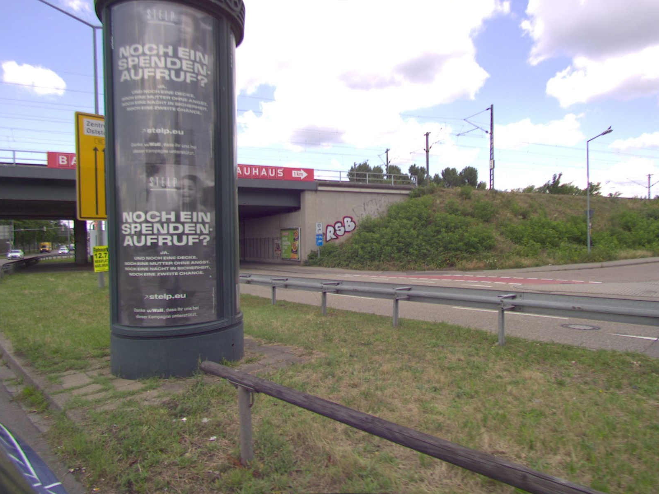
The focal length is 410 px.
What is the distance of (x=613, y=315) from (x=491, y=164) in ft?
123

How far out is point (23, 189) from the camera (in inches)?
1105

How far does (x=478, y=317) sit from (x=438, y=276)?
15817mm

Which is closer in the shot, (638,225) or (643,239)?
(643,239)

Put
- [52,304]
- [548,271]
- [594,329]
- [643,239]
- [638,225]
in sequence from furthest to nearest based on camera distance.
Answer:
[638,225]
[643,239]
[548,271]
[52,304]
[594,329]

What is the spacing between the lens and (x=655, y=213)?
42.5m

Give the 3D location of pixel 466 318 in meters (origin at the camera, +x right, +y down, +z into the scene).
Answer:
(3.28, 1.65, 9.69)

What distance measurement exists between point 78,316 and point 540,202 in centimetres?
4247

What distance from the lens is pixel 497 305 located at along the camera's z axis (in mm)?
6467

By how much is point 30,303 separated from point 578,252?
31.5 metres

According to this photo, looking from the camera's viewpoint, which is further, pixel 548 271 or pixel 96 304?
pixel 548 271

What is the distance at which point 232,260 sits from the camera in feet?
16.0

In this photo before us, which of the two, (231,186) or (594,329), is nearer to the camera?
(231,186)

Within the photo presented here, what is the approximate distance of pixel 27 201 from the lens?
28168mm

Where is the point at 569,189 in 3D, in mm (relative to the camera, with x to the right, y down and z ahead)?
(34950, -8052, 58378)

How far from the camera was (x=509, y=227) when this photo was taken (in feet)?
101

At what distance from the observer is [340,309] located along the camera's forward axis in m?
11.5

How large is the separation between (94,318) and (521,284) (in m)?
17.2

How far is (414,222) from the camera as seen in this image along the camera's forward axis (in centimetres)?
3067

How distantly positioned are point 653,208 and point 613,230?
1542 cm

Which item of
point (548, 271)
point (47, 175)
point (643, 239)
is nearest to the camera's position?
point (548, 271)

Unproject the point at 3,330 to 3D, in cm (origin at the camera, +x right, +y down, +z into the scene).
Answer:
(-580, 145, 758)

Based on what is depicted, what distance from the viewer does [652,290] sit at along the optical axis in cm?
1540
